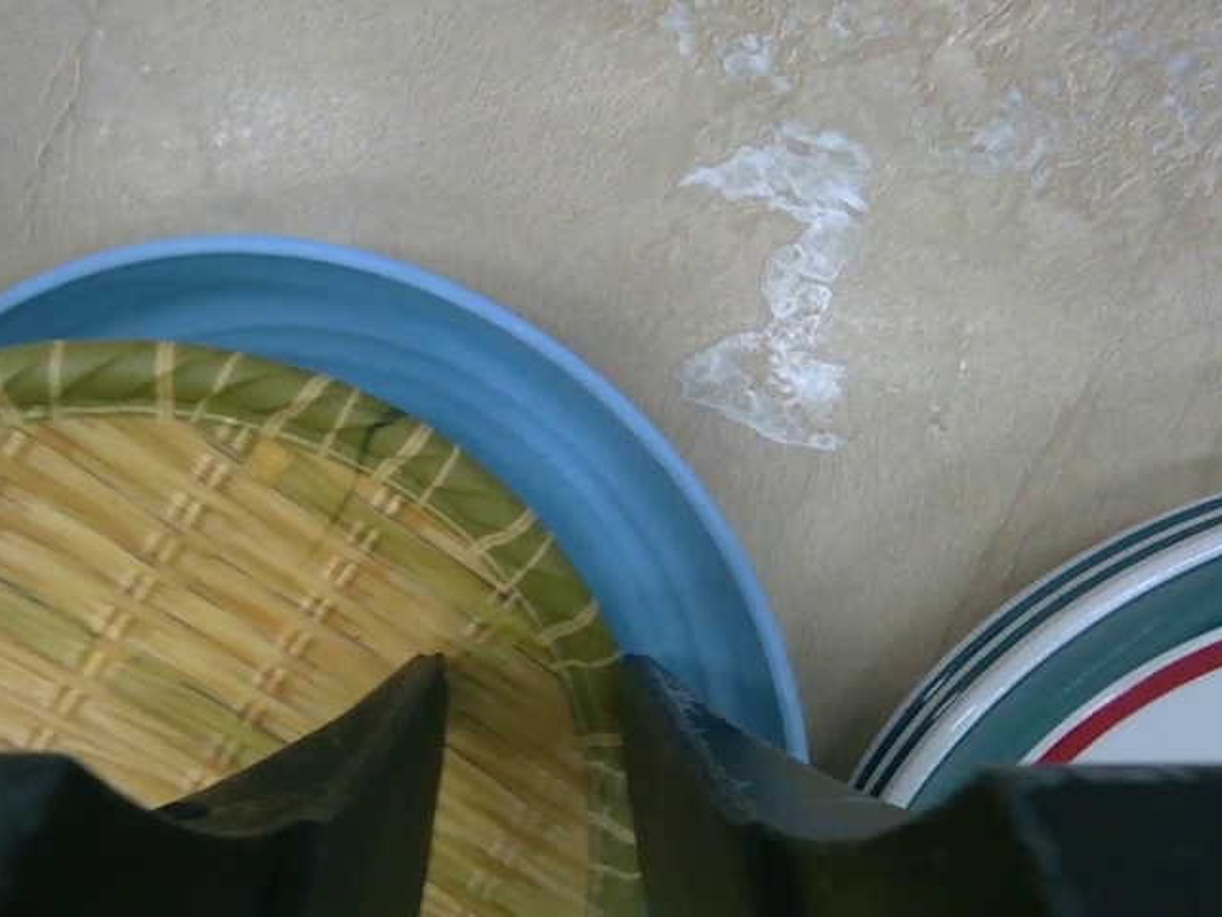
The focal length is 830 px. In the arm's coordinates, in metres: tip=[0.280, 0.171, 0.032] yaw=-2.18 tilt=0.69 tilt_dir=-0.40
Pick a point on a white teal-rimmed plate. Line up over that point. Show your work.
White teal-rimmed plate: at (1188, 650)
Spot straight below the gripper: (528, 673)
Gap right in the image: about 0.106 m
Gap up in the image: about 0.008 m
Image right, in the arm's axes = (cos(yaw), sin(yaw)) = (cos(-2.18), sin(-2.18)) = (-0.572, -0.820)
Image up, in the arm's axes = (-sin(yaw), cos(yaw)) = (0.820, -0.572)
Move = gap right * image right + gap up * image up = 0.106 * (-0.572, -0.820) + 0.008 * (0.820, -0.572) = (-0.054, -0.091) m
Goal = tip + move = (0.280, 0.171) + (-0.054, -0.091) = (0.226, 0.080) m
Length of the move = sqrt((-0.054)^2 + (-0.091)^2) = 0.106 m
Lined up to begin with (within 0.02 m)? 0.106 >= 0.02, so no
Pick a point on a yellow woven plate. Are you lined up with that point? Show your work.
Yellow woven plate: at (98, 516)
Spot straight below the gripper: (528, 673)
Gap right in the image: about -0.065 m
Gap up in the image: about 0.030 m
Image right, in the arm's axes = (cos(yaw), sin(yaw)) = (cos(-2.18), sin(-2.18)) = (-0.572, -0.820)
Image up, in the arm's axes = (-sin(yaw), cos(yaw)) = (0.820, -0.572)
Move = gap right * image right + gap up * image up = -0.065 * (-0.572, -0.820) + 0.030 * (0.820, -0.572) = (0.062, 0.036) m
Goal = tip + move = (0.280, 0.171) + (0.062, 0.036) = (0.342, 0.207) m
Length of the move = sqrt(0.062^2 + 0.036^2) = 0.072 m
Lined up (within 0.02 m)? 0.072 >= 0.02, so no
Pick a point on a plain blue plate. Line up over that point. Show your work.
Plain blue plate: at (537, 411)
Spot straight below the gripper: (528, 673)
Gap right in the image: about 0.001 m
Gap up in the image: about 0.046 m
Image right, in the arm's axes = (cos(yaw), sin(yaw)) = (cos(-2.18), sin(-2.18)) = (-0.572, -0.820)
Image up, in the arm's axes = (-sin(yaw), cos(yaw)) = (0.820, -0.572)
Move = gap right * image right + gap up * image up = 0.001 * (-0.572, -0.820) + 0.046 * (0.820, -0.572) = (0.037, -0.027) m
Goal = tip + move = (0.280, 0.171) + (0.037, -0.027) = (0.317, 0.144) m
Length of the move = sqrt(0.037^2 + (-0.027)^2) = 0.046 m
Lined up to begin with (within 0.02 m)? 0.046 >= 0.02, so no
